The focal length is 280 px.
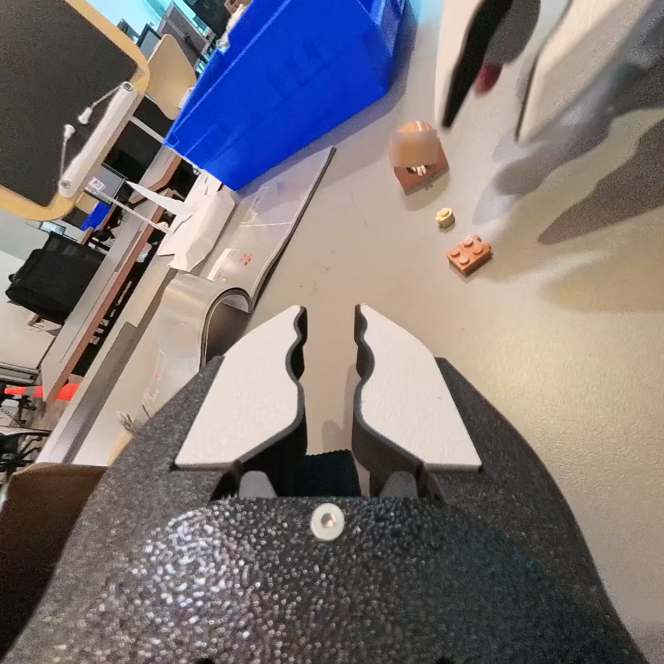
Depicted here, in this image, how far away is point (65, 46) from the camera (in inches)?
16.59

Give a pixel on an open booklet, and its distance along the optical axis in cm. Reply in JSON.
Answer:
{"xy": [258, 230], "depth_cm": 32.5}

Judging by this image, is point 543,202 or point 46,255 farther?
point 46,255

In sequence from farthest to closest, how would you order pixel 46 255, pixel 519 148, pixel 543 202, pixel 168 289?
pixel 46 255
pixel 168 289
pixel 519 148
pixel 543 202

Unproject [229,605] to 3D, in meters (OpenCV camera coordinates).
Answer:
(-0.015, 0.039, 0.040)

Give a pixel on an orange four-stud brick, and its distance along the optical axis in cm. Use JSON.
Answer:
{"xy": [469, 254], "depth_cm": 15.0}

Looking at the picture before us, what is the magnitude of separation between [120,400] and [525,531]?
46.9 centimetres

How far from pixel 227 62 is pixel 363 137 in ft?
1.142

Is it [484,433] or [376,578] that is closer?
[376,578]

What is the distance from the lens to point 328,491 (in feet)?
0.490

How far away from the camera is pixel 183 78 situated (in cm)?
162.2

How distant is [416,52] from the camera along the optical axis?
272 millimetres

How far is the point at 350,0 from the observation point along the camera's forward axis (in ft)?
0.694

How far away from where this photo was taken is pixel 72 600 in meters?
0.043

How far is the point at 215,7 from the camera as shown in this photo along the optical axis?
214.7 cm

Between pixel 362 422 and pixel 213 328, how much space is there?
0.268m

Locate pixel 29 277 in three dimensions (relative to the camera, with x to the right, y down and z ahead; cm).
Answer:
(-219.1, -39.7, 201.6)

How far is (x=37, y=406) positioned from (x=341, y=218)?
6.508 metres

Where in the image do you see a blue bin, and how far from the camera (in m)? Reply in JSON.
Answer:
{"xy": [287, 90], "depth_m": 0.279}

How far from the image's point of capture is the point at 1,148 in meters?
0.406
